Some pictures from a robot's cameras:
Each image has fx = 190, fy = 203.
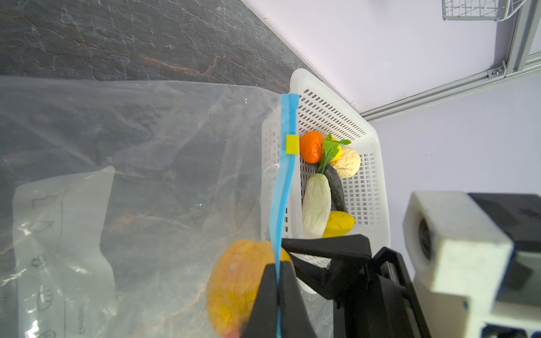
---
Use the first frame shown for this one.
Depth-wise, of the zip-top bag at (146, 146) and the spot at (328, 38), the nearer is the zip-top bag at (146, 146).
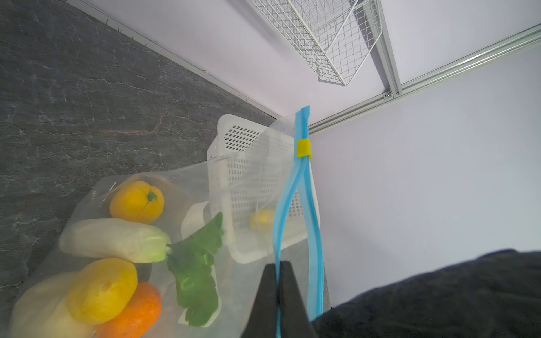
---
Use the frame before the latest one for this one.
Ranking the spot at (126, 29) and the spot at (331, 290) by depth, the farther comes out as the spot at (126, 29).
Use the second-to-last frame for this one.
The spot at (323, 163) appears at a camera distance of 394 millimeters.
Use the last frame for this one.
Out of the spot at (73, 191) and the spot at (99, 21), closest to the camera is the spot at (73, 191).
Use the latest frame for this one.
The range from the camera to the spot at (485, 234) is 556 millimeters.
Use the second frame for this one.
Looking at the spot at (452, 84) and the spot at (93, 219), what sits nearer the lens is the spot at (93, 219).
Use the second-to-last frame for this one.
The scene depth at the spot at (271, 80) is 375 millimeters.
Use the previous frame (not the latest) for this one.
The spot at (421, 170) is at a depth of 642 millimeters.
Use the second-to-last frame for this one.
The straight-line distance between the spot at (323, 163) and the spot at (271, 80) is 187 millimeters.
